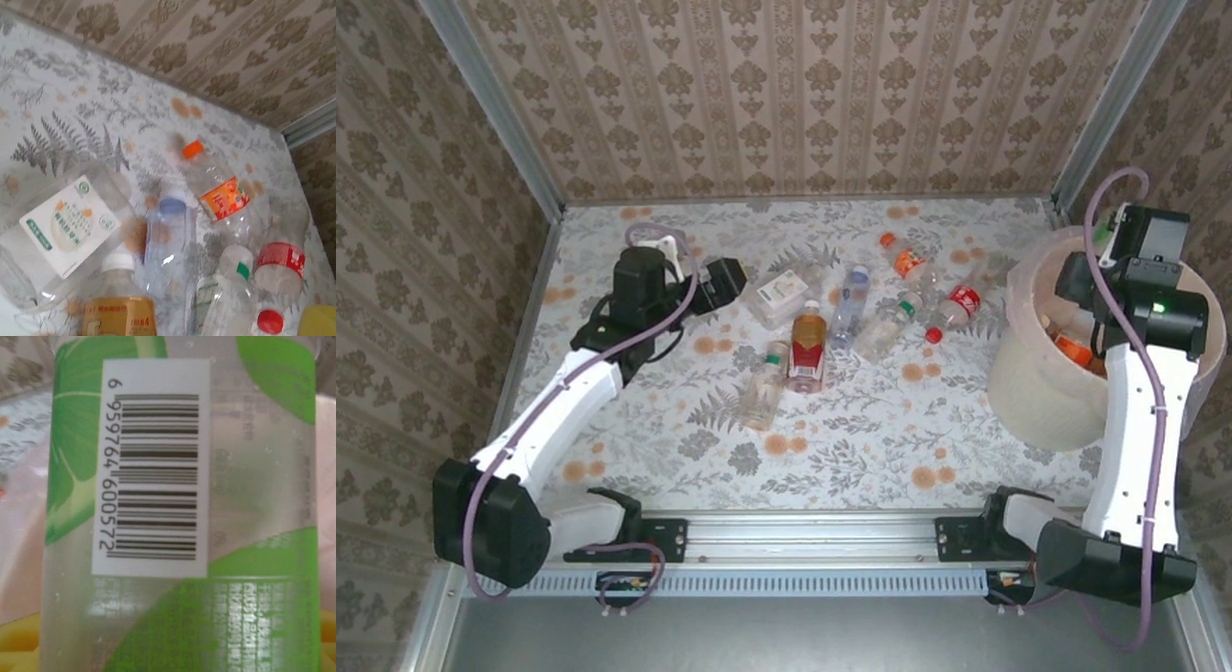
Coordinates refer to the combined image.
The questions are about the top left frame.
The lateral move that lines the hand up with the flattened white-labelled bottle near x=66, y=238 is 0.04 m to the left.
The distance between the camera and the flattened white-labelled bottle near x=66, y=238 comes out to 0.30 m.
